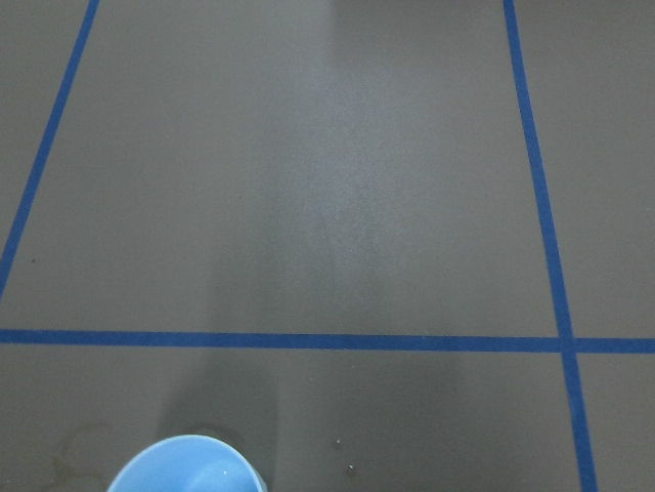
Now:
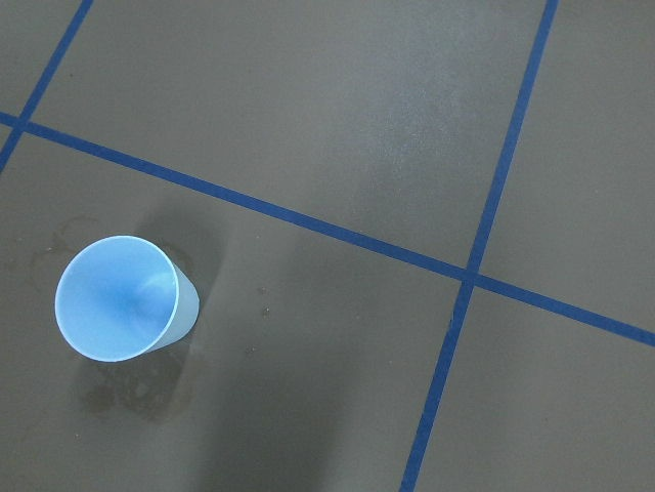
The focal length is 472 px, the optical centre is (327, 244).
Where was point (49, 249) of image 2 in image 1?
[52, 484]
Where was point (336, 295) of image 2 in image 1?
[429, 420]
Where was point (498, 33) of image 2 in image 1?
[479, 88]
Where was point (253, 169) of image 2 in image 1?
[278, 301]
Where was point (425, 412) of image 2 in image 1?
out of view
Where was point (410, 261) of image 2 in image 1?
[496, 349]
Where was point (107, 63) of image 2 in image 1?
[74, 233]
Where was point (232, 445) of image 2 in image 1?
out of view
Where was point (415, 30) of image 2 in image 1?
[396, 108]
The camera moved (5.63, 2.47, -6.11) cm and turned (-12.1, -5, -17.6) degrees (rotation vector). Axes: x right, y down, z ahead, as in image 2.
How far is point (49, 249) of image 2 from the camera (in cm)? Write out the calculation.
In image 1: (52, 484)
Lens distortion: small
Corrected for the turn = (52, 484) rotated by (12.1, 5, 17.6) degrees = (80, 287)
Shift in y = 287 - 249 = 38 px
Pixels from centre = 287 - 244 = 43 px
Depth = (focal length * move down - pixels from centre * move ahead) / shift = (472 * 2.47 - 43 * (-6.11)) / 38 = (1165.84 - (-262.73)) / 38 = 1428.57 / 38 = 37.6 cm
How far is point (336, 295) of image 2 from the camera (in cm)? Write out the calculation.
In image 1: (429, 420)
Lens distortion: small
Corrected for the turn = (429, 420) rotated by (12.1, 5, 17.6) degrees = (424, 344)
Shift in x = 424 - 336 = 88 px
Pixels from centre = 424 - 327 = 97 px
Depth = (focal length * move right - pixels from centre * move ahead) / shift = (472 * 5.63 - 97 * (-6.11)) / 88 = (2657.36 - (-592.67)) / 88 = 3250.03 / 88 = 36.9 cm
